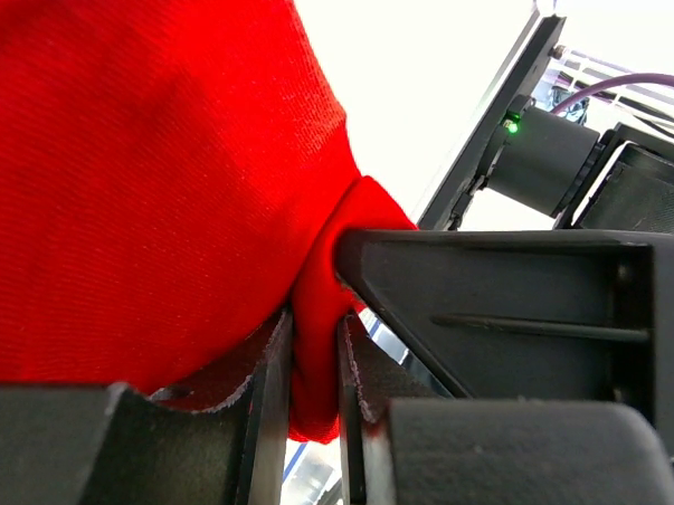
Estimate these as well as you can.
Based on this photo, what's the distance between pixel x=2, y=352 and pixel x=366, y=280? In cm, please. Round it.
Around 9 centimetres
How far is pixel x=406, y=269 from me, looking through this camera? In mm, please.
Around 125 millimetres
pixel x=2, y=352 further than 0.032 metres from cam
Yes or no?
Yes
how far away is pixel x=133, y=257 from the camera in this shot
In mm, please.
Around 80 millimetres
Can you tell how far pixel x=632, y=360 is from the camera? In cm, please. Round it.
Around 10 centimetres
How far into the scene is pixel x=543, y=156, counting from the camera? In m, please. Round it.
Around 0.28 metres
